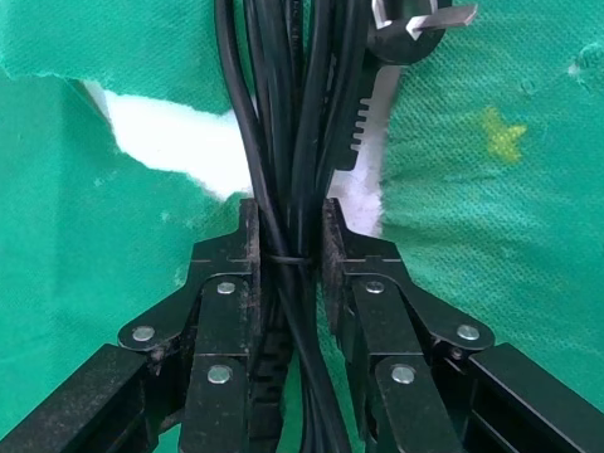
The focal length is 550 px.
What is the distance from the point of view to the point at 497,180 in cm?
17.8

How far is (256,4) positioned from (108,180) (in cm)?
9.4

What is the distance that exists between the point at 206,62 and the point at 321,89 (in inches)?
1.94

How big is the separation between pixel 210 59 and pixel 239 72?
25 mm

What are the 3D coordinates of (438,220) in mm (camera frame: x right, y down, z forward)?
(44, -2, 183)

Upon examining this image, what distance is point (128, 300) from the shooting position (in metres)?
0.210

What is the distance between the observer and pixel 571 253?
0.179 metres

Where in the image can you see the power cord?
[291,55]

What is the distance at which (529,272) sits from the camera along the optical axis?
7.15 inches

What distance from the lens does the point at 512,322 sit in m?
0.186

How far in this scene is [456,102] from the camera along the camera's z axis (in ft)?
0.571

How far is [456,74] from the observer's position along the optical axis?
173 mm

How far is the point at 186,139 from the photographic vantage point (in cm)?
19.0

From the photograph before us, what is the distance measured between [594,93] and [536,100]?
0.054ft

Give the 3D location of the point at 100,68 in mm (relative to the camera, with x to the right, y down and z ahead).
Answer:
(-63, -49, 165)
